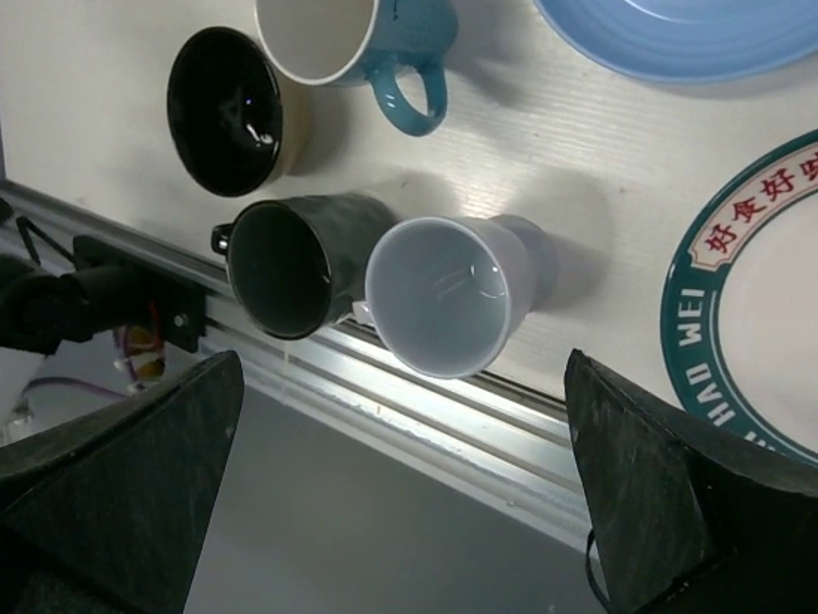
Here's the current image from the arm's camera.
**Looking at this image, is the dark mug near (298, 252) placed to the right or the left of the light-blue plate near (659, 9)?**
Left

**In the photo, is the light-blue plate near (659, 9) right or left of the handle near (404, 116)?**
Right

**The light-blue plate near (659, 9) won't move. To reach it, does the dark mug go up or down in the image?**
Up

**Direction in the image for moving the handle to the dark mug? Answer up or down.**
Down

